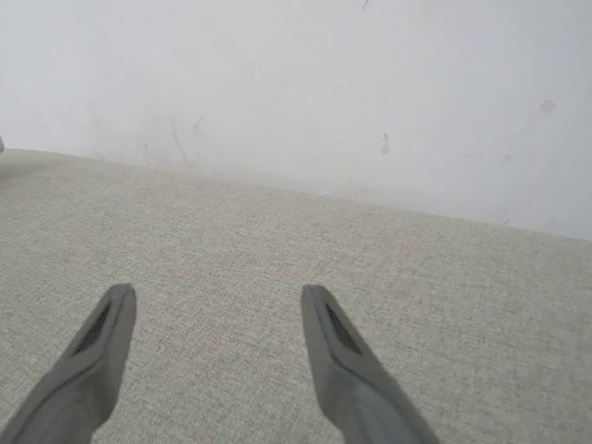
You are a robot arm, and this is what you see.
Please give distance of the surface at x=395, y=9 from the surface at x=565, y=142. 17.8cm
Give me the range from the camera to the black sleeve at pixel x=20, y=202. I can't tell, because I don't see any black sleeve.
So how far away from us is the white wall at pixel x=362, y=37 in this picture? 40.8cm
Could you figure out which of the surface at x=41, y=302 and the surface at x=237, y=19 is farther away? the surface at x=237, y=19
